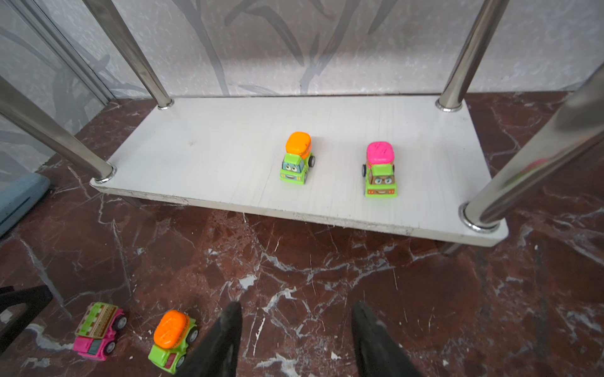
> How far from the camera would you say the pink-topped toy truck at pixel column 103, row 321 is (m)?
0.233 m
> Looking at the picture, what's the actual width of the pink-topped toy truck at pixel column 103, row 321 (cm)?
3.9 cm
